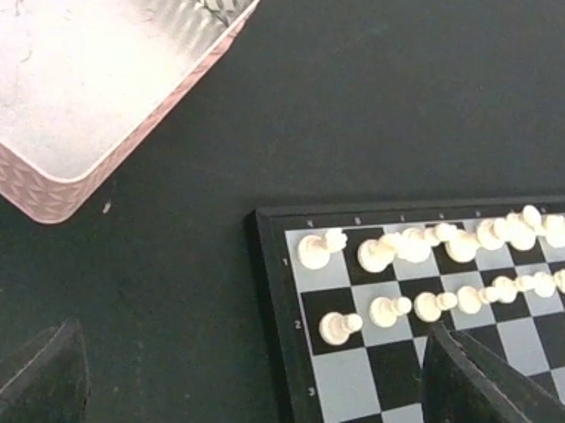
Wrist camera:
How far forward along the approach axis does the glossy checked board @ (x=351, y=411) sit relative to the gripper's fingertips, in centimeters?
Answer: About 12.7 cm.
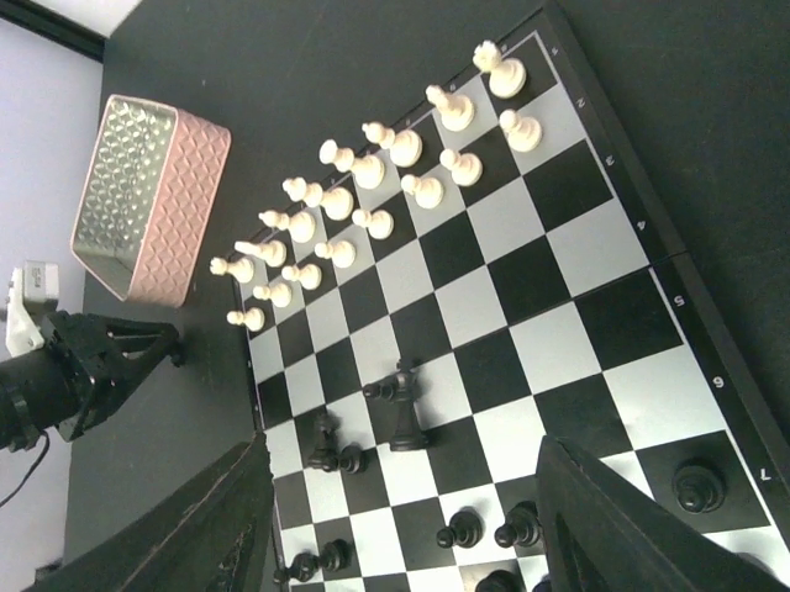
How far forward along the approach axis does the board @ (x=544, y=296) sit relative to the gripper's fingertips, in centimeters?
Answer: About 12.1 cm.
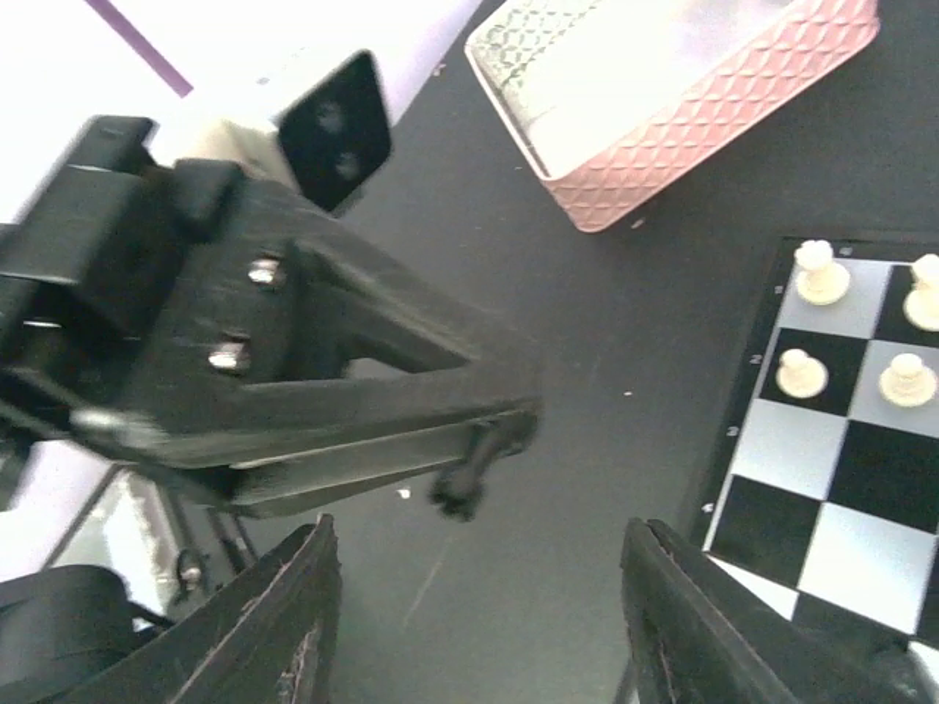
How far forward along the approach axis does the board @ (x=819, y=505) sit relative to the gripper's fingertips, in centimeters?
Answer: About 8.7 cm.
